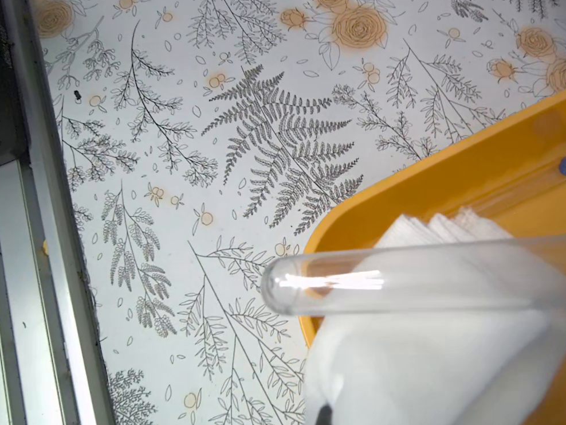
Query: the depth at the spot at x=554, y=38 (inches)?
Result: 10.9
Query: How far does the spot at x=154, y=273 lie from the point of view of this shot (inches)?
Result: 10.7
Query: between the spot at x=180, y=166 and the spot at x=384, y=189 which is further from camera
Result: spot at x=180, y=166
